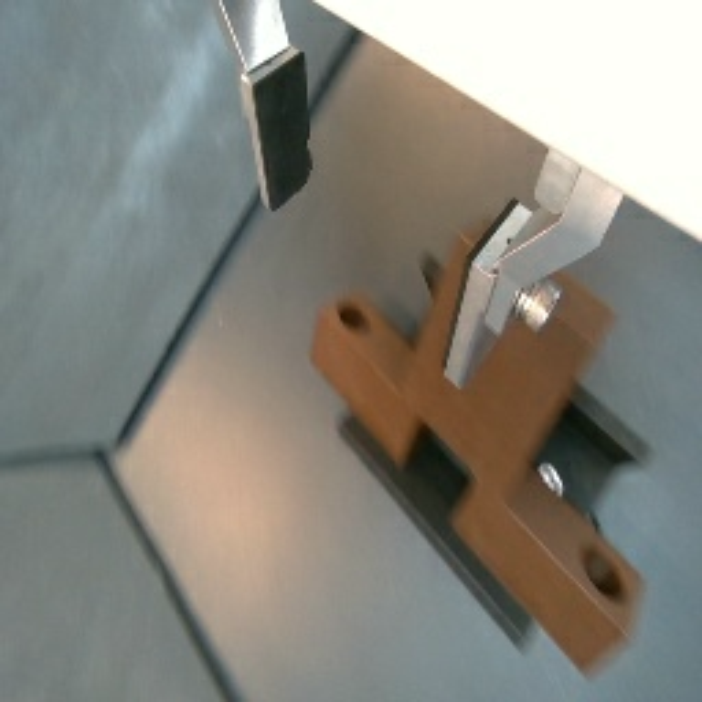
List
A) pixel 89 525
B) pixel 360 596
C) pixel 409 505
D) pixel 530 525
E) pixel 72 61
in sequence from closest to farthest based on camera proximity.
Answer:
pixel 530 525 → pixel 409 505 → pixel 360 596 → pixel 72 61 → pixel 89 525

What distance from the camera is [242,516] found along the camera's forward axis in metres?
0.290

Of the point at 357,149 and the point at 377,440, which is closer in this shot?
the point at 377,440

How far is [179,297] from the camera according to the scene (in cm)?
32.2

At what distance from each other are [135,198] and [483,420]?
10.27 inches

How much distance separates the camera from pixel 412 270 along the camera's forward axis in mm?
276

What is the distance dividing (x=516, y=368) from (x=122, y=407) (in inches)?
11.31

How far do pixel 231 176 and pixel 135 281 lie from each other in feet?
0.299

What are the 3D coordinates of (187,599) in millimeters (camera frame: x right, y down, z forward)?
(-108, 129, 294)

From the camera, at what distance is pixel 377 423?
0.232 m

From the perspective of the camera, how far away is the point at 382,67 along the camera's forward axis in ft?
1.012

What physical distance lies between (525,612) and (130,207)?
0.309 metres

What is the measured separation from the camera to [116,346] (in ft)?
1.044

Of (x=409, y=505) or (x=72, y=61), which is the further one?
(x=72, y=61)

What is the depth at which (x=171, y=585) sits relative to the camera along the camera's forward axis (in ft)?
0.987

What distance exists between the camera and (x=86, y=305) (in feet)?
1.011

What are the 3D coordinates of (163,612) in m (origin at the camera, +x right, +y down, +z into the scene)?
(-0.121, 0.133, 0.286)

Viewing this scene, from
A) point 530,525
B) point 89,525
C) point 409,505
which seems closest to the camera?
point 530,525

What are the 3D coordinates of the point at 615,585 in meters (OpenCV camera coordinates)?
(0.120, 0.078, 0.187)

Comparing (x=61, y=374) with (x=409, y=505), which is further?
(x=61, y=374)

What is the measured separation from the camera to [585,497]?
0.217 metres

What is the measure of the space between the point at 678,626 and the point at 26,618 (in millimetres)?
366

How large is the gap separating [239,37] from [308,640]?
24.4 cm
